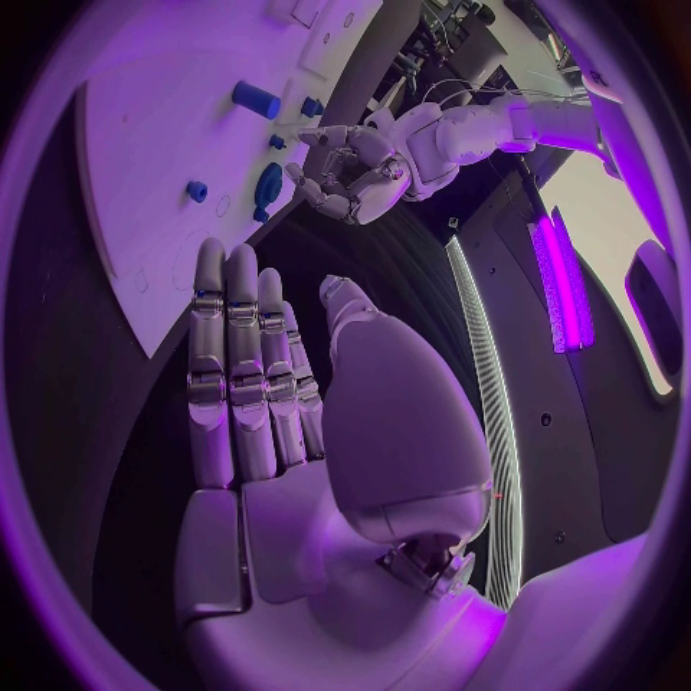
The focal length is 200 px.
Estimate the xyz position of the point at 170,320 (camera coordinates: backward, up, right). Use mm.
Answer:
(-180, 24, -205)

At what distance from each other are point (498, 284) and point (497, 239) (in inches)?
21.81

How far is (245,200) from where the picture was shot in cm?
22.4

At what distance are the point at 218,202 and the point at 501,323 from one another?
2.267m

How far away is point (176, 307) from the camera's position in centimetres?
18.2

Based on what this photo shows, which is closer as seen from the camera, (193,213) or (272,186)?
(193,213)

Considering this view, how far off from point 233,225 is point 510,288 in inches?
92.81

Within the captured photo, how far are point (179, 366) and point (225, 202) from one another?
0.209 m

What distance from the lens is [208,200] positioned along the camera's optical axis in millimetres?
150

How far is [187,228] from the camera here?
0.466 feet

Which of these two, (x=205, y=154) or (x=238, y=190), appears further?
(x=238, y=190)

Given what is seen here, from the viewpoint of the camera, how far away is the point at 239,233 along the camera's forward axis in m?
0.261

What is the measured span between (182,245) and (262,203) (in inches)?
5.85

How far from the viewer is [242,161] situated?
166 mm

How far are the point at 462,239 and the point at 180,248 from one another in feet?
10.921

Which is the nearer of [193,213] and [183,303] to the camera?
[193,213]

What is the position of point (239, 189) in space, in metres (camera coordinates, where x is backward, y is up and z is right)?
(-0.195, 0.157, -0.127)

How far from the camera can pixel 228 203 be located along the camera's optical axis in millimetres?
188

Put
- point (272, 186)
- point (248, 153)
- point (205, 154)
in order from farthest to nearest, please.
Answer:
point (272, 186) → point (248, 153) → point (205, 154)

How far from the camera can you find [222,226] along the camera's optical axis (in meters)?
0.203

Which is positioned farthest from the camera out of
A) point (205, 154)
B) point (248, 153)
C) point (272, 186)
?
point (272, 186)

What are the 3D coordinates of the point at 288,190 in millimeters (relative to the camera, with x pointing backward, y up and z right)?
(-361, 268, -112)

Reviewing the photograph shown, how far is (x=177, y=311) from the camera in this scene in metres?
0.188
